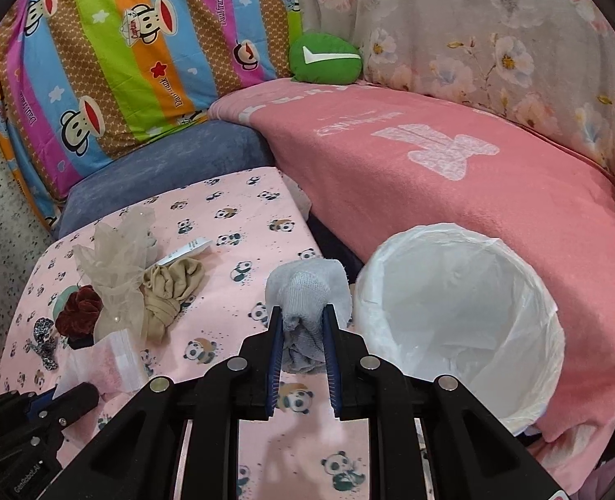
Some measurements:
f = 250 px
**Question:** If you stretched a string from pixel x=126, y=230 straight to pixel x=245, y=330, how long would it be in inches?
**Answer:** 8 in

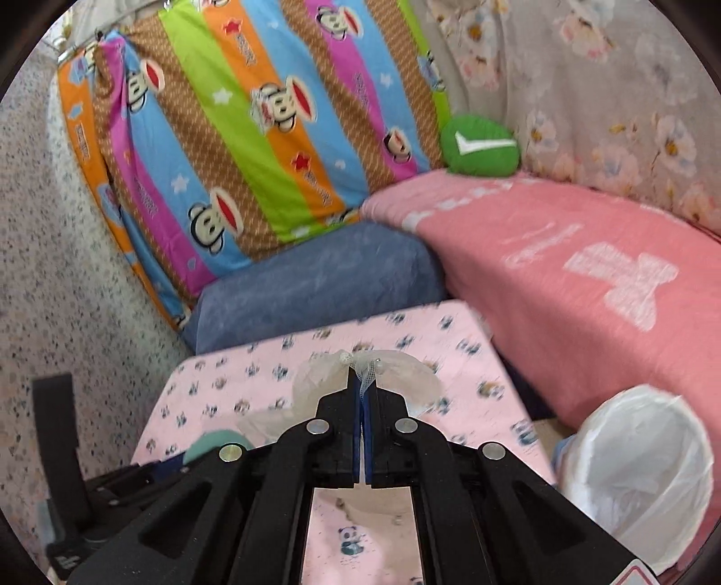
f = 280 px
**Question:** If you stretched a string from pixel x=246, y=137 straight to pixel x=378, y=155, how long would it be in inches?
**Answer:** 19 in

